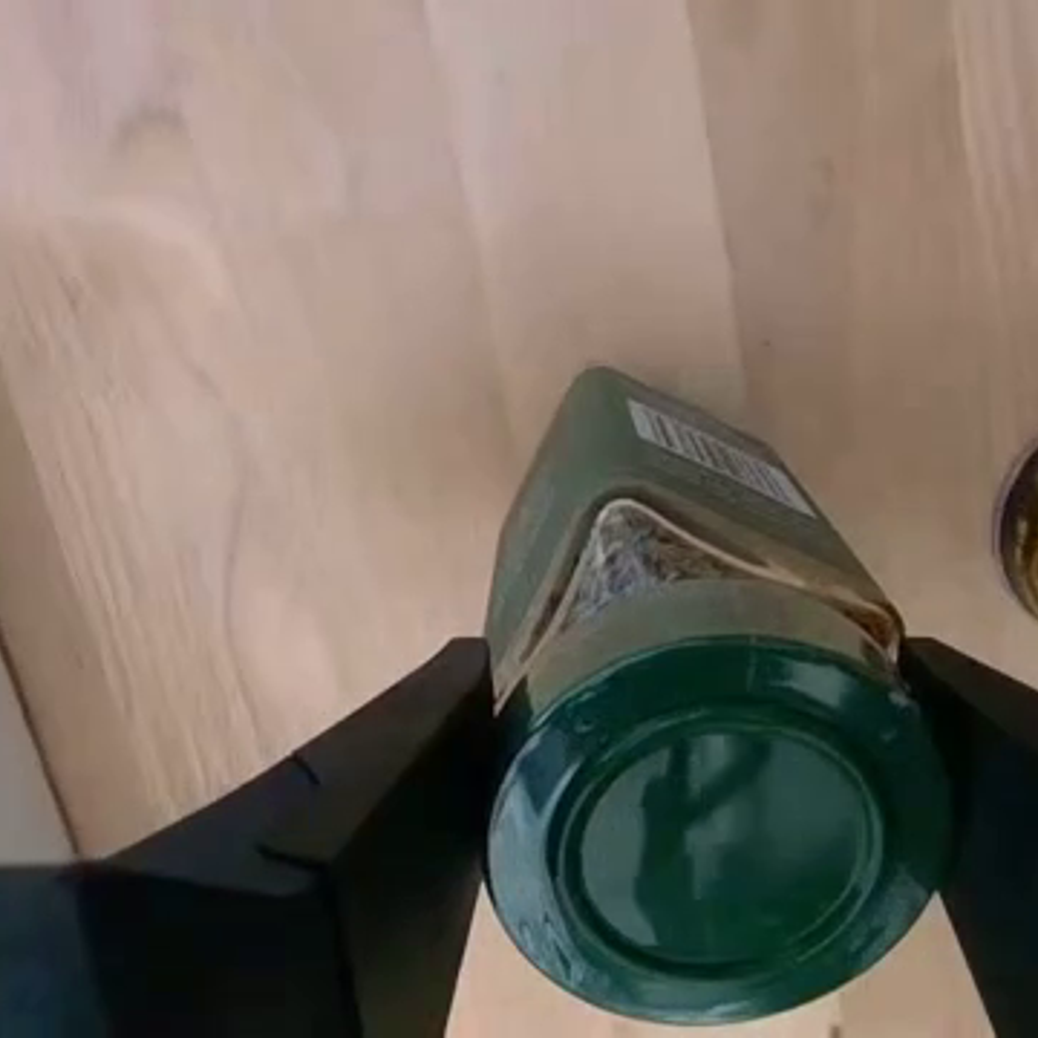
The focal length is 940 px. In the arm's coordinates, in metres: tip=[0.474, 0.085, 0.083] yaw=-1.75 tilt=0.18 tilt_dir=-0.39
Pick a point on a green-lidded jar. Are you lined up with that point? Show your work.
Green-lidded jar: at (719, 834)
Spot straight below the gripper: (702, 691)
Error right in the image ≈ -0.002 m
Error up in the image ≈ -0.004 m
Image right, in the arm's axes = (cos(yaw), sin(yaw)) = (cos(-1.75), sin(-1.75)) = (-0.178, -0.984)
Image up, in the arm's axes = (-sin(yaw), cos(yaw)) = (0.984, -0.178)
Move = error right × image right + error up × image up = -0.002 × (-0.178, -0.984) + (-0.004) × (0.984, -0.178) = (-0.004, 0.003) m
Goal = tip + move = (0.474, 0.085) + (-0.004, 0.003) = (0.470, 0.088) m
Distance to move = √((-0.004)² + 0.003²) = 0.005 m
Lined up (within 0.02 m)? 0.005 < 0.02, so yes
